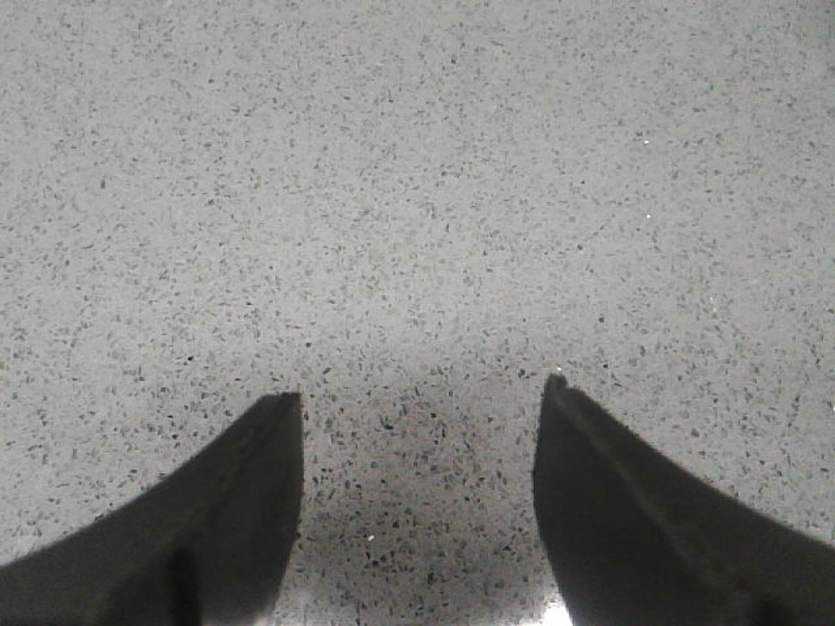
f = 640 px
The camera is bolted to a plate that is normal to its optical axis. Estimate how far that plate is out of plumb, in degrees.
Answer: 71°
